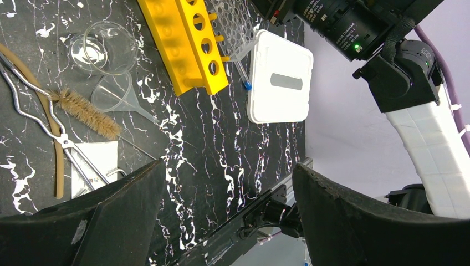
Q1. If the funnel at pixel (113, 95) were dragged vertically to the bottom of the photo, would the bottom-left quarter contain it?
A1. Yes.

Q2. Would the funnel have to move rightward in the picture to reach its centre?
A2. Yes.

